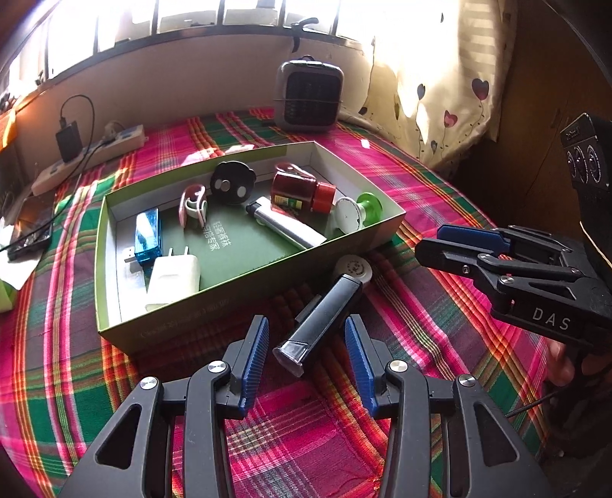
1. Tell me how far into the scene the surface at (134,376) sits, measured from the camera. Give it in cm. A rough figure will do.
approximately 10 cm
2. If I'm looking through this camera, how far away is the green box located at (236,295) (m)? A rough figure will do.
approximately 0.13 m
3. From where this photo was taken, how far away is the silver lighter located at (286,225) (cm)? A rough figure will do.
approximately 19 cm
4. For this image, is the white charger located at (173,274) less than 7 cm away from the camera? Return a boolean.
false
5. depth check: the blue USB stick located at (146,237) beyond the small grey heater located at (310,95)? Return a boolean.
false
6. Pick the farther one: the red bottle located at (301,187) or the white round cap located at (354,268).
the red bottle
